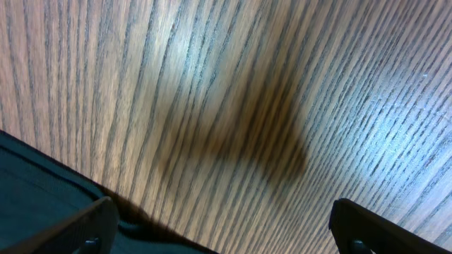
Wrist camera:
Does the dark fabric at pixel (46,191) appear on the left or right relative to the tool tip? Answer in a sentence.
I'm going with left.
How far must you still advance to be level with the dark fabric? Tell me briefly.
1.7 inches ahead.
